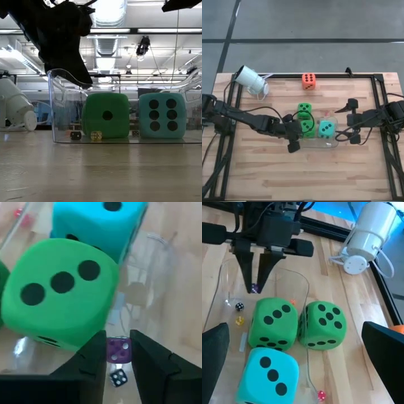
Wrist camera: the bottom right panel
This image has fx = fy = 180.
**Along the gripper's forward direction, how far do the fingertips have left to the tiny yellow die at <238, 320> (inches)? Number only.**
9.9

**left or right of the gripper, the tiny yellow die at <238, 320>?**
left

